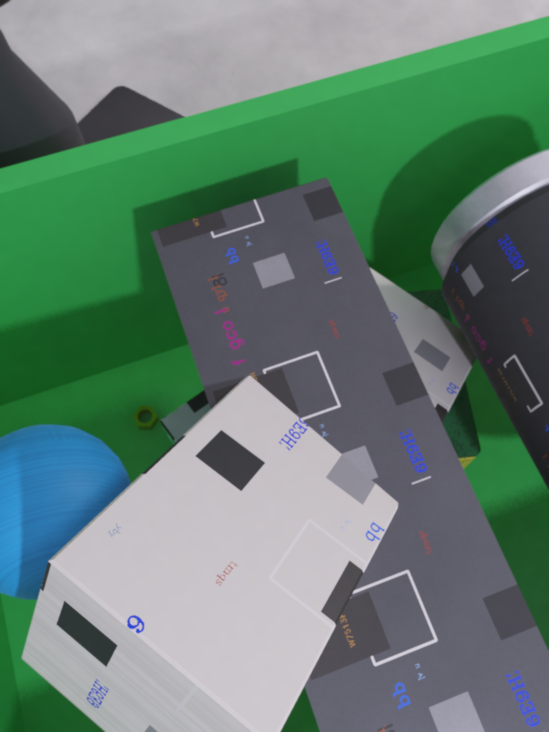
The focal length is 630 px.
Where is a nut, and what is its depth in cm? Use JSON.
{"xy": [141, 413], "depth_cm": 37.9}
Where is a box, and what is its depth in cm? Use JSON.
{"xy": [224, 561], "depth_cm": 16.8}
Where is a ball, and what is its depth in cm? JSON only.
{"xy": [49, 497], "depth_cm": 19.7}
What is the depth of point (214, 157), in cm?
26.5
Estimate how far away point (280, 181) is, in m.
0.293
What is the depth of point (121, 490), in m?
0.217
